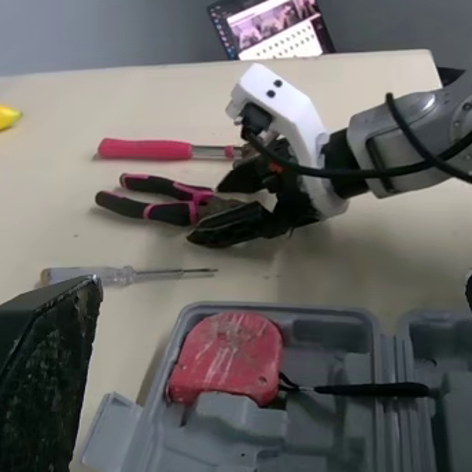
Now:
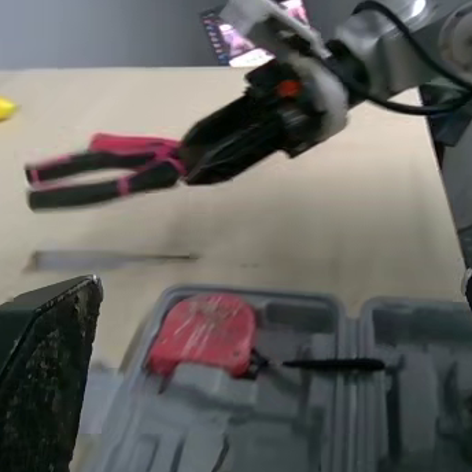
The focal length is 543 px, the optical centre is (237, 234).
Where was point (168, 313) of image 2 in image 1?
[187, 335]
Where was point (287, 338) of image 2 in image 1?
[317, 358]
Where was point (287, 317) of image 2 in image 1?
[316, 335]
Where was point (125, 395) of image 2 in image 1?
[145, 431]
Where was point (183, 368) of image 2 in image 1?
[206, 397]
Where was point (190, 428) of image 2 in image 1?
[216, 466]
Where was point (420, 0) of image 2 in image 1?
moved
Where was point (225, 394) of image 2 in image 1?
[253, 425]
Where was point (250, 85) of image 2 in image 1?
moved
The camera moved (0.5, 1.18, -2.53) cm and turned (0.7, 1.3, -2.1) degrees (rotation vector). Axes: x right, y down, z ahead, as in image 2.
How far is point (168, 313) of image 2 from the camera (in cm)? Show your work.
In image 1: (187, 335)
Lens distortion: small
Without the rotation = (187, 335) rotated by (-0.7, -1.3, 2.1) degrees = (171, 340)
Disparity in y = 340 - 313 = 27 px
Pixels from centre = 340 - 234 = 106 px
Depth = (focal length * move down - pixels from centre * move ahead) / disparity = (543 * 1.18 - 106 * (-2.53)) / 27 = (640.74 - (-268.18)) / 27 = 908.92 / 27 = 33.7 cm
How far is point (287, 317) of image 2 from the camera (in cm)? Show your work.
In image 1: (316, 335)
Lens distortion: small
Without the rotation = (316, 335) rotated by (-0.7, -1.3, 2.1) degrees = (300, 344)
Disparity in y = 344 - 317 = 27 px
Pixels from centre = 344 - 234 = 110 px
Depth = (focal length * move down - pixels from centre * move ahead) / disparity = (543 * 1.18 - 110 * (-2.53)) / 27 = (640.74 - (-278.3)) / 27 = 919.04 / 27 = 34.0 cm
